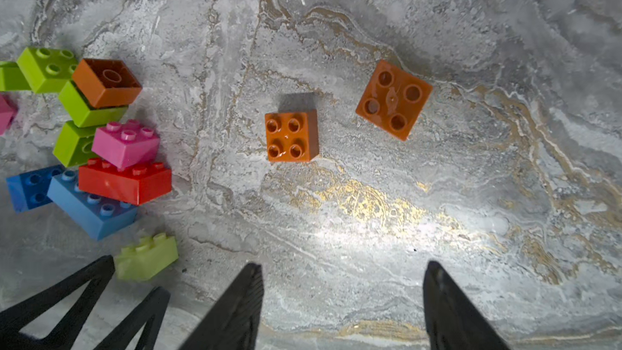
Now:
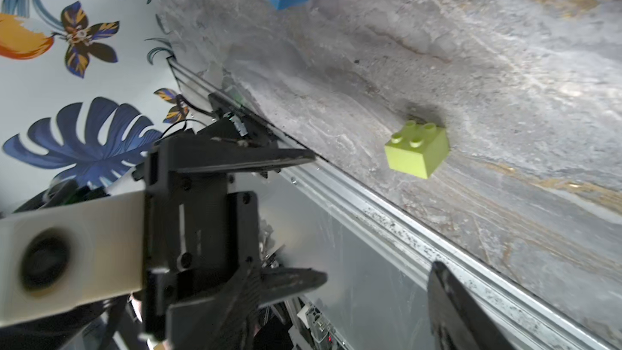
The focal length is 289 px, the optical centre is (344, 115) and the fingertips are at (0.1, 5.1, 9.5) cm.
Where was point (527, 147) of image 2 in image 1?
[322, 306]
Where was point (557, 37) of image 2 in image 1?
[311, 224]
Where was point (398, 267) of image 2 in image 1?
out of view
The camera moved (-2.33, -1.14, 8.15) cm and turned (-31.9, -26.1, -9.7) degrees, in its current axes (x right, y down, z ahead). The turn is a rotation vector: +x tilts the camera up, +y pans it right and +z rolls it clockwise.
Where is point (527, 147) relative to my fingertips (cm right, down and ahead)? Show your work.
In image 1: (322, 306)
Lens distortion: small
With the camera's turn undone = (322, 306) rotated by (31.9, 26.1, 9.7) degrees = (438, 131)
Disparity in x = 438 - 527 = -89 px
Pixels from centre = 438 - 344 = 94 px
Depth = (focal length * move right - pixels from centre * move ahead) / disparity = (289 * (-2.33) - 94 * 8.15) / (-89) = (-673.37 - 766.1) / (-89) = -1439.47 / (-89) = 16.2 cm
Right of the camera ~ 10.3 cm
Down from the camera ~ 1.6 cm
From the fingertips = (right, down, depth) - fingertips = (10.3, 1.6, 16.2) - (0.1, 5.1, 9.5) = (10.2, -3.5, 6.7) cm
If I closed now, would that point be between the fingertips? no
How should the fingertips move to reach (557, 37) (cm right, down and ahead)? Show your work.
In image 1: (311, 224)
Lens distortion: small
With the camera's turn undone = (311, 224) rotated by (31.9, 26.1, 9.7) degrees = (444, 61)
Disparity in x = 444 - 557 = -113 px
Pixels from centre = 444 - 344 = 100 px
Depth = (focal length * move right - pixels from centre * move ahead) / disparity = (289 * (-2.33) - 100 * 8.15) / (-113) = (-673.37 - 815) / (-113) = -1488.37 / (-113) = 13.2 cm
Right of the camera ~ 9.8 cm
Down from the camera ~ -3.4 cm
From the fingertips = (right, down, depth) - fingertips = (9.8, -3.4, 13.2) - (0.1, 5.1, 9.5) = (9.7, -8.5, 3.7) cm
If I closed now, would that point be between the fingertips? no
